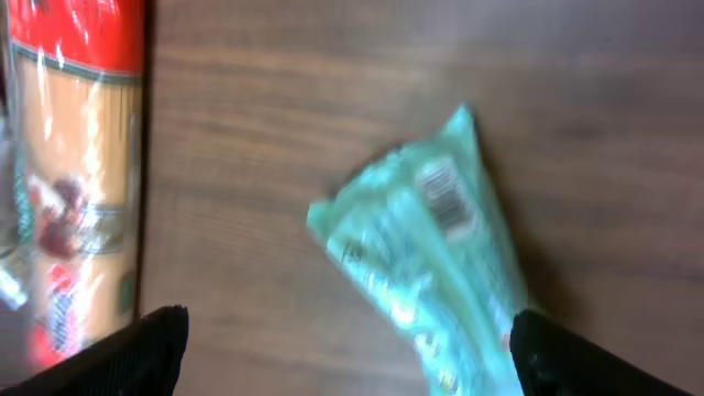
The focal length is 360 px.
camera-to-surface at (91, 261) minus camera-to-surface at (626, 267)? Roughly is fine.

approx. 7 cm

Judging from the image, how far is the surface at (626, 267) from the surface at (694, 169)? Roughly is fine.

approx. 4 cm

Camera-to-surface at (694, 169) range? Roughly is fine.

approx. 13 cm

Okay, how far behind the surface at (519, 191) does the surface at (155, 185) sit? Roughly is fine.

approx. 7 cm

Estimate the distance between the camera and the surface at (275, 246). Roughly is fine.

approx. 20 cm

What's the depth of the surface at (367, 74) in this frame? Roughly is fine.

approx. 16 cm

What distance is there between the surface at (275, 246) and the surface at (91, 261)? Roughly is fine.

approx. 11 cm

